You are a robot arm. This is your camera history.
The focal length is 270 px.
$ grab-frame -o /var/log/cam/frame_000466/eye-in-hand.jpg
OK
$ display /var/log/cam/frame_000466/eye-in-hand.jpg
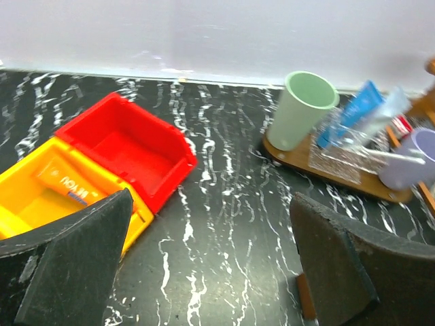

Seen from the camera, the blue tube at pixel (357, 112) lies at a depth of 44.2 cm.
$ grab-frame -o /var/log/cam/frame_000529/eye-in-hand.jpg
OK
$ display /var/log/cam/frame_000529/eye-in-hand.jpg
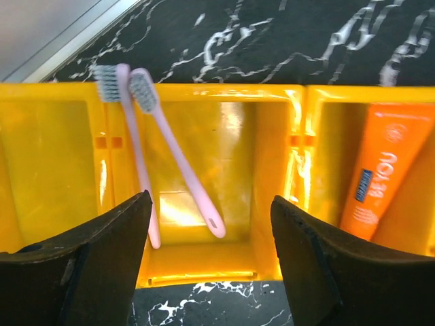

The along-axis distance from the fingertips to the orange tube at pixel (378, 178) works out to 4.9 cm.
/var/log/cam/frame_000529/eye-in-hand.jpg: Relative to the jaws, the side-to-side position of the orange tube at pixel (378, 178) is 13.6 cm right.
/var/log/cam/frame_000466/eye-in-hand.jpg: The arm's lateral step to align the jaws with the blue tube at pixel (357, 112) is 24.1 cm right.
